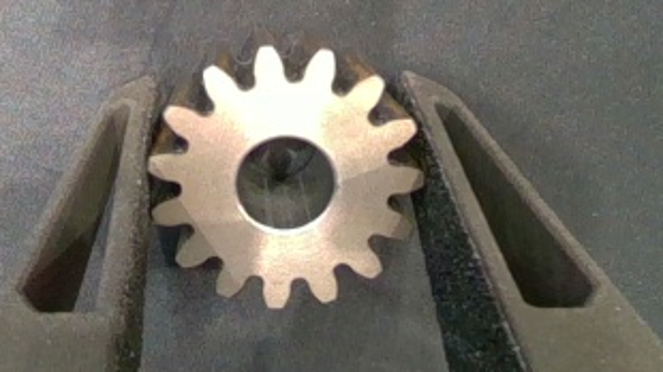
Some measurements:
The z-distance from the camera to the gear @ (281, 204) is 4.6 inches.
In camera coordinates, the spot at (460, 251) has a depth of 3.7 inches.
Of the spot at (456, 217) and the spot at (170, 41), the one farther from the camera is the spot at (170, 41).
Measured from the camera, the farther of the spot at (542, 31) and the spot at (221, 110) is the spot at (542, 31).
